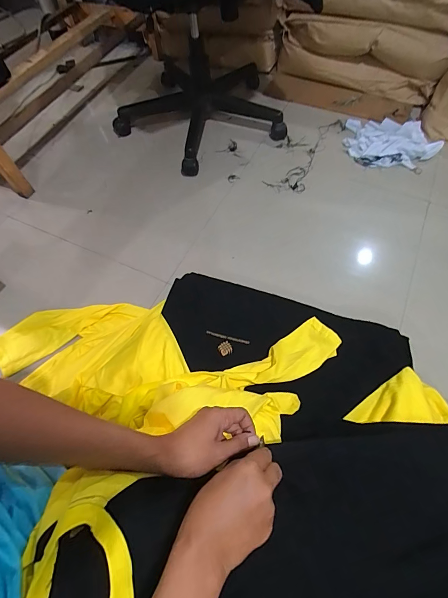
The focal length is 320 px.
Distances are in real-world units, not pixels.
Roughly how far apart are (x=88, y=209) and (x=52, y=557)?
0.916 metres

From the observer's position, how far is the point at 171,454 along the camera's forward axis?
0.402m

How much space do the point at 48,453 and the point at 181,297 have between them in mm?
448

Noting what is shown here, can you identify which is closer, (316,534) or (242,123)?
(316,534)

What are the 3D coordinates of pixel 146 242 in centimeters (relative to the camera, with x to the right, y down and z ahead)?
(-23.4, -17.4, 95.6)

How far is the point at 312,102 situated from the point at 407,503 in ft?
4.439

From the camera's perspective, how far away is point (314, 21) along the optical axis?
1.043 m

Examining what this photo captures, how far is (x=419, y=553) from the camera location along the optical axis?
48.3 cm

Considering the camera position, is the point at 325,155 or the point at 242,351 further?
the point at 325,155

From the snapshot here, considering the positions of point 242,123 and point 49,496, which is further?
point 242,123

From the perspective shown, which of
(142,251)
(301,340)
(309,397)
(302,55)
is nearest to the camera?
(309,397)

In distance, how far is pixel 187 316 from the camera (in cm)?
74.2

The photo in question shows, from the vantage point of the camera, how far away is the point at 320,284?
872mm

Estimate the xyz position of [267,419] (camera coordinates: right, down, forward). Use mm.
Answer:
(77, 212, 567)

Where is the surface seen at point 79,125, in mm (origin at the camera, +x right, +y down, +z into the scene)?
(-569, -685, 1226)

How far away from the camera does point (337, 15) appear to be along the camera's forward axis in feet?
3.325

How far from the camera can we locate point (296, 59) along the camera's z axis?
117.3 cm

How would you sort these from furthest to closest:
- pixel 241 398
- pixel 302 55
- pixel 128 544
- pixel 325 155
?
pixel 302 55, pixel 325 155, pixel 241 398, pixel 128 544

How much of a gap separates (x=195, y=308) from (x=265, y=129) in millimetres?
778

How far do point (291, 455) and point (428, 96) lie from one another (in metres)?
1.335

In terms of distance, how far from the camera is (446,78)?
1.007 m

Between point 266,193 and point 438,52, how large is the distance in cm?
75.8

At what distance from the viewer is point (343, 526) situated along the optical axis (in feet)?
1.542
